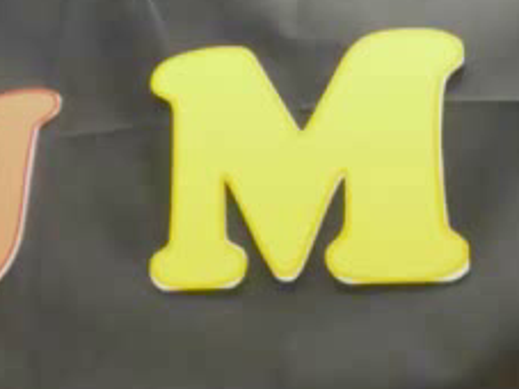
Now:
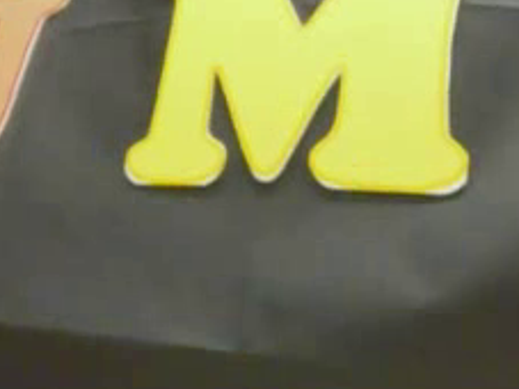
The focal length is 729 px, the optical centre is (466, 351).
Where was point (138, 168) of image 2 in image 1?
[163, 275]
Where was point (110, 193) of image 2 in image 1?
[139, 299]
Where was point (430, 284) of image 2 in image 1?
[448, 361]
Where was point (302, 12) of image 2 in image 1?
[299, 118]
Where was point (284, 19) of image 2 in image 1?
[282, 125]
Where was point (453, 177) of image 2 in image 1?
[457, 265]
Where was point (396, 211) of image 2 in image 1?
[410, 299]
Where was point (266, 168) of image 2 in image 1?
[287, 269]
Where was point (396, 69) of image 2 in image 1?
[394, 170]
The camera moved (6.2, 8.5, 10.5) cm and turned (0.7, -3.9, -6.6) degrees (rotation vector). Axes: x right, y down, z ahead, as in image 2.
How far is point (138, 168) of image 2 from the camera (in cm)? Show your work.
Match in image 1: (163, 275)
Lens distortion: too large to triangulate
Estimated depth ≈ 64.8 cm
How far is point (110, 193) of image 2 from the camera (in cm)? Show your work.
Match in image 1: (139, 299)
Lens distortion: too large to triangulate
Estimated depth ≈ 64.7 cm
